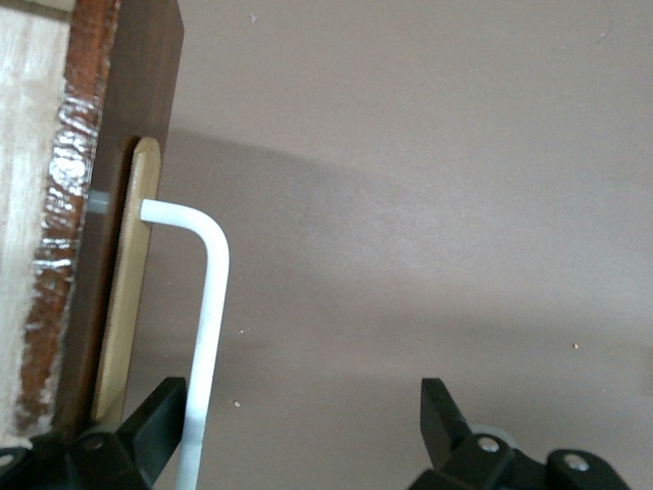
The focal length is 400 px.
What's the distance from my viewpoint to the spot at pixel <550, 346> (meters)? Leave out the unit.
0.37
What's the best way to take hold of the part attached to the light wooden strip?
Grip the straight section firmly
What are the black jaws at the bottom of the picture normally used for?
They are used for gripping and holding objects.
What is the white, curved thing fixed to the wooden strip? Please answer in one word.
Handle
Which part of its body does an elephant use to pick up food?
Its trunk
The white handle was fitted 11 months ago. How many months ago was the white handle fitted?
The white handle was fitted 11 months ago.
